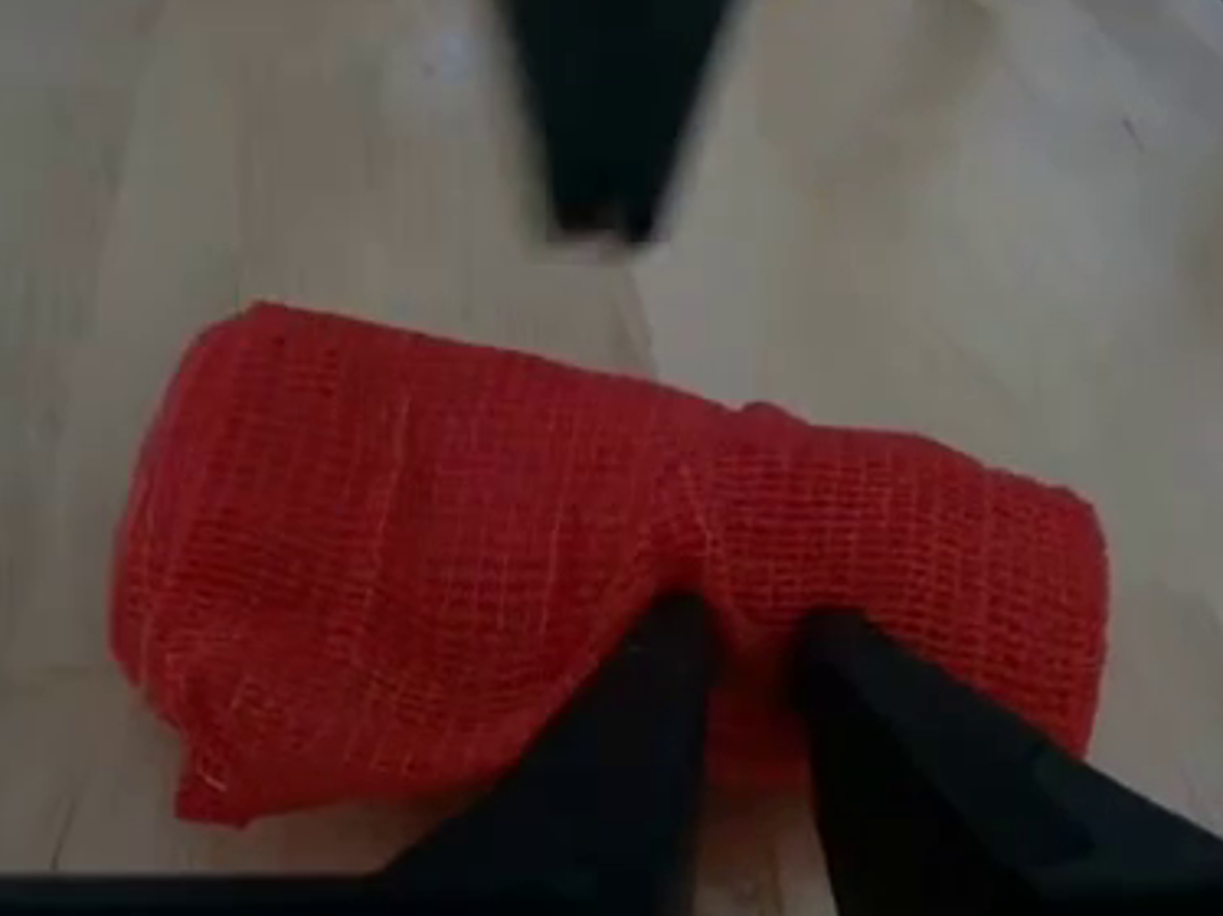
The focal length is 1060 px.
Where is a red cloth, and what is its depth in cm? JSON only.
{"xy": [423, 508], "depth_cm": 11.3}
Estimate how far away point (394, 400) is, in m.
0.120
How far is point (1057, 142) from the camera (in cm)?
26.4
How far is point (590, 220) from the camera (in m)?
0.074
